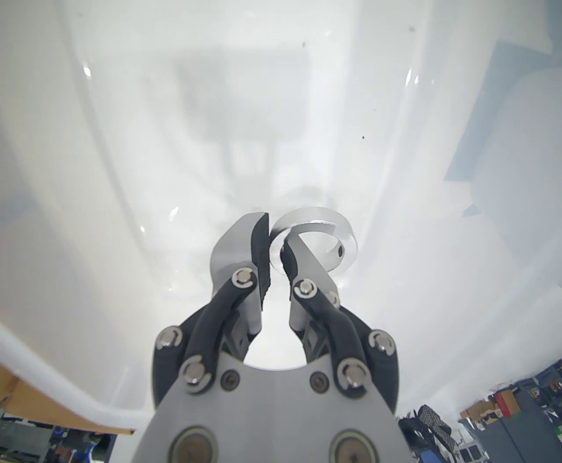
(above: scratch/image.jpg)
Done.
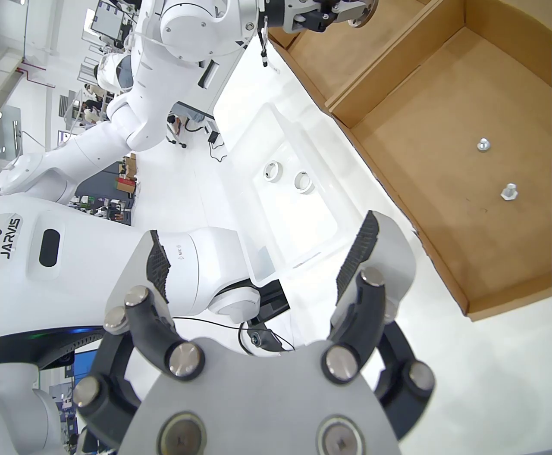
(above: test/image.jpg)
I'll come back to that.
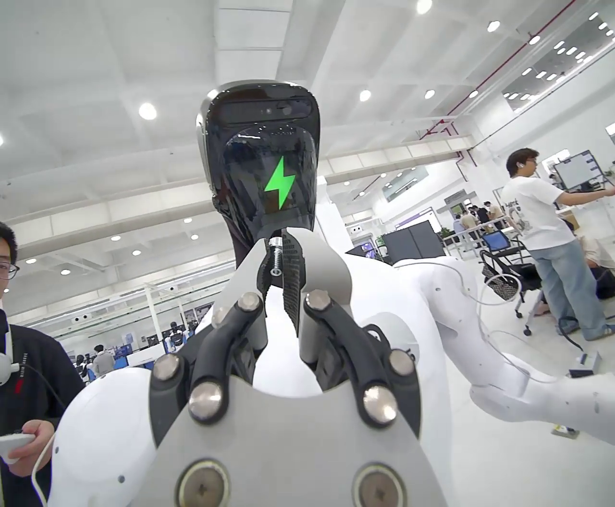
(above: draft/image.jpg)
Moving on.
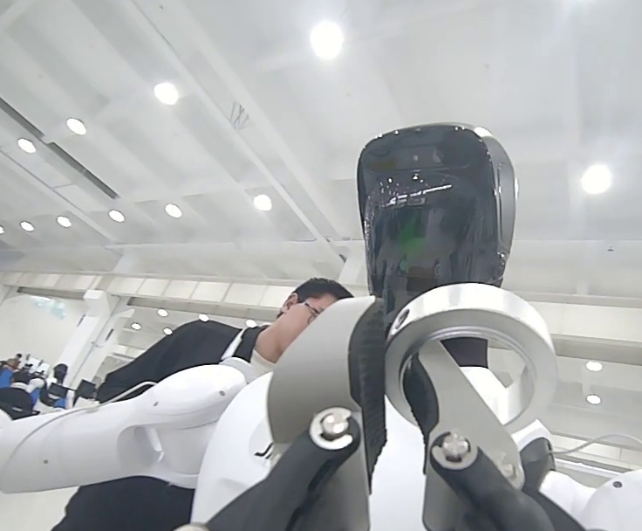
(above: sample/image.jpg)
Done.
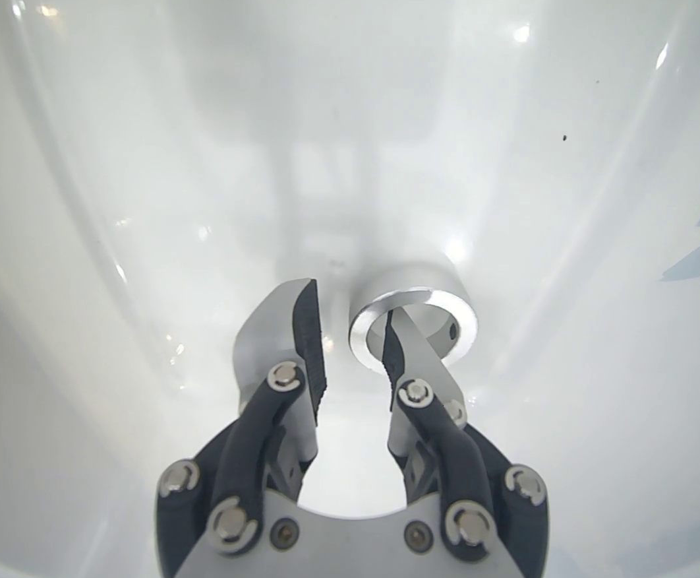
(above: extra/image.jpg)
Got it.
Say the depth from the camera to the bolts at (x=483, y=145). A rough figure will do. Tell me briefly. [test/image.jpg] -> Close to 220 mm.
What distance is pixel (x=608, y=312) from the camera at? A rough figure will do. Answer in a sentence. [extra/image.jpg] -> It's about 127 mm away.
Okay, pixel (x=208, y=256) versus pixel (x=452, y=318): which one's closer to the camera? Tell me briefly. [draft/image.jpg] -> Looks like pixel (x=452, y=318).
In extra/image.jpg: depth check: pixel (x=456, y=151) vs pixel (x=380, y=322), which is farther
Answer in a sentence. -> Pixel (x=380, y=322) lies farther out.
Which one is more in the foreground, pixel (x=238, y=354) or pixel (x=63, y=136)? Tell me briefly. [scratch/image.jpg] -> Pixel (x=238, y=354), by the look of it.
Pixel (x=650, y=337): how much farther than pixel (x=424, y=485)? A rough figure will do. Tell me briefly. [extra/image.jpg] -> About 67 mm.
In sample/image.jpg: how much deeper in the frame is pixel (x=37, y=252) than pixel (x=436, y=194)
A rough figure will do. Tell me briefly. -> About 7526 mm further away.
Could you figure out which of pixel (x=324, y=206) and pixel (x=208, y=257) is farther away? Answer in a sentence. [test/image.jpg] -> I think pixel (x=208, y=257).
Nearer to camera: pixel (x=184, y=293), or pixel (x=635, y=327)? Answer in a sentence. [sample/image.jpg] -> The closer one is pixel (x=635, y=327).
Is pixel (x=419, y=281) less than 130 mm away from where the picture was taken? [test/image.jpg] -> no
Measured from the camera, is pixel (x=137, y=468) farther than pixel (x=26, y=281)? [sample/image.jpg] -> no
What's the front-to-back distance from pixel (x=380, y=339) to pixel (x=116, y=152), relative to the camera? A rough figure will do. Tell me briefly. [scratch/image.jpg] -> Around 48 mm, I think.
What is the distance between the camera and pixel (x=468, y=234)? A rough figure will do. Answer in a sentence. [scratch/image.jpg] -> I'd estimate 171 mm.
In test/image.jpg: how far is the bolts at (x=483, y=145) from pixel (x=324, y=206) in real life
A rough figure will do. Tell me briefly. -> Straight line: 231 mm.
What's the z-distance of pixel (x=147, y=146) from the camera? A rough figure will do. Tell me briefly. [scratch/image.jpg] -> Looks like 119 mm.
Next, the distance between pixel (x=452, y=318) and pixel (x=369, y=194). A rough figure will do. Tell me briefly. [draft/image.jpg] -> Straight line: 7044 mm.
